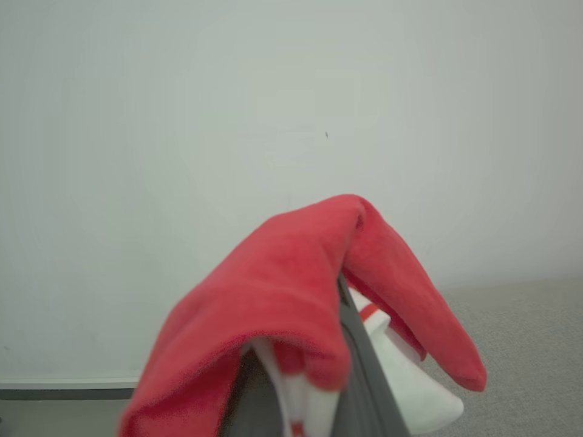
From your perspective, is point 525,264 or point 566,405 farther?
point 525,264

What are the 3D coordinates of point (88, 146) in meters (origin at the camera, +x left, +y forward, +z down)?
(0.382, 0.591, -0.135)

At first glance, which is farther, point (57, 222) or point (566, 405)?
point (57, 222)

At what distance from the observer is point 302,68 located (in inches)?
20.16

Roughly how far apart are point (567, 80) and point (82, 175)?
2.924 feet

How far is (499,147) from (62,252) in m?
0.90

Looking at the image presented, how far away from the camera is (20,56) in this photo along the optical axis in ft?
1.83

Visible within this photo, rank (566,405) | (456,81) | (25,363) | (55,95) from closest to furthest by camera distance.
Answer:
(566,405) → (456,81) → (55,95) → (25,363)

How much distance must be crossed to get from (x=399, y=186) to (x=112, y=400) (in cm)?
90.3

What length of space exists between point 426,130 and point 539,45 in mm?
215

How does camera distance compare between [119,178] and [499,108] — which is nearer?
[499,108]

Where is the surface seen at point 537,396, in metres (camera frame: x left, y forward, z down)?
(-0.230, 0.241, 0.166)

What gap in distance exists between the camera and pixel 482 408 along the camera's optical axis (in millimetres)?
250

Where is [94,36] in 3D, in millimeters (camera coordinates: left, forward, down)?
(334, 535, -308)

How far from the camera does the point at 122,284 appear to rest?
0.67 m

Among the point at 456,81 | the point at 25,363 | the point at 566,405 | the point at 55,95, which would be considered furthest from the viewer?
the point at 25,363

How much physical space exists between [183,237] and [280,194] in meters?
0.22

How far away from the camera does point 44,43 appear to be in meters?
0.55

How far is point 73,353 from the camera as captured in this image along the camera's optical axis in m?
0.75

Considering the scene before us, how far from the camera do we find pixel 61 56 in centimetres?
55.0

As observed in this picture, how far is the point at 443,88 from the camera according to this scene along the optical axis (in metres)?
0.49

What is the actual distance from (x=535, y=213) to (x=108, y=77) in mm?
820

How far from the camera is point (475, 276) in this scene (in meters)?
0.58
